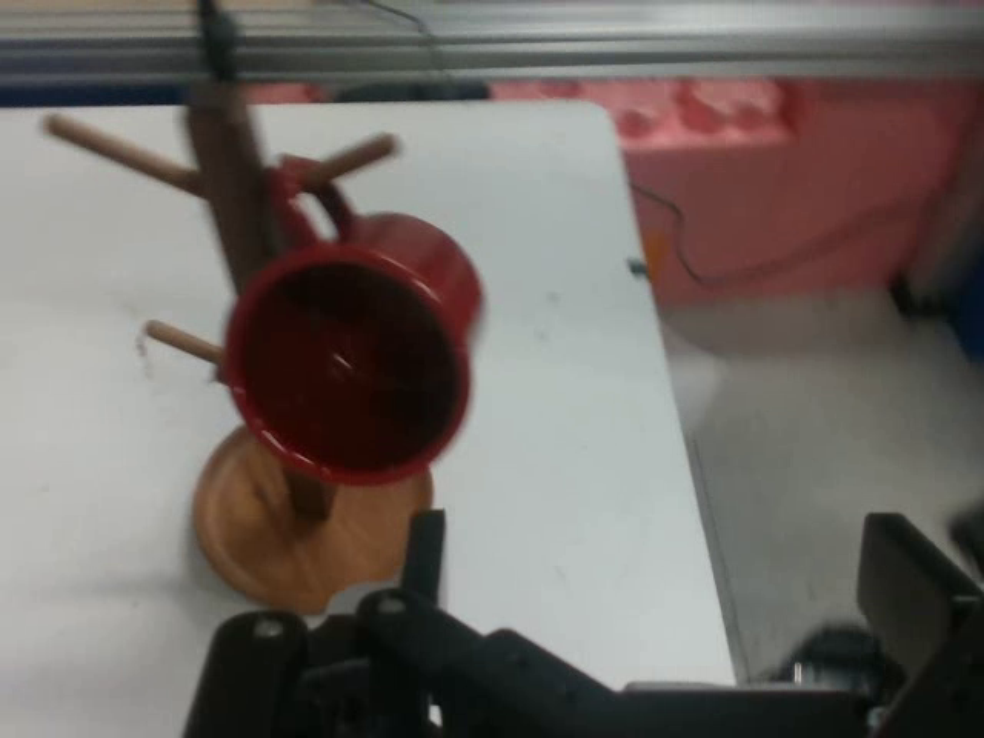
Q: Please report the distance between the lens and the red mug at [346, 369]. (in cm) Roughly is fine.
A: ~43 centimetres
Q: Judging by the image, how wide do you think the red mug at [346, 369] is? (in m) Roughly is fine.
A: ~0.09 metres
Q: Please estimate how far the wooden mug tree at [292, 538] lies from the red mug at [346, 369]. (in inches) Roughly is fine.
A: ~7 inches
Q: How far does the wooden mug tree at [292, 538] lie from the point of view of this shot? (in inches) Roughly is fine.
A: ~22 inches
